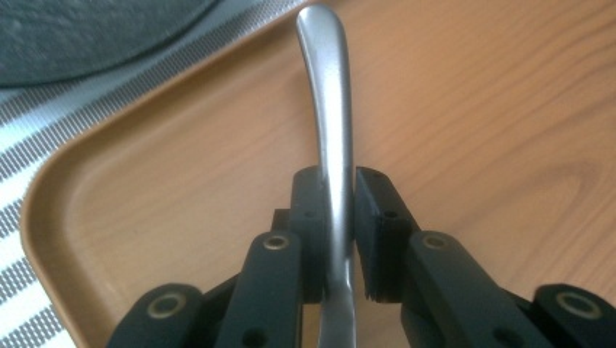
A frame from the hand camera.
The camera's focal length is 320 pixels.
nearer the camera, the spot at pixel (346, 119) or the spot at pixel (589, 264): The spot at pixel (346, 119).
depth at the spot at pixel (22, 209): 12cm.
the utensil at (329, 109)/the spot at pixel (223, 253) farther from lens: The spot at pixel (223, 253).
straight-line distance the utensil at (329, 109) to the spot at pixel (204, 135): 7cm.
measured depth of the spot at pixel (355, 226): 9cm.
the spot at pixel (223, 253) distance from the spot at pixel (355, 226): 6cm.
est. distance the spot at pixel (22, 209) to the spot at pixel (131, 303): 5cm.
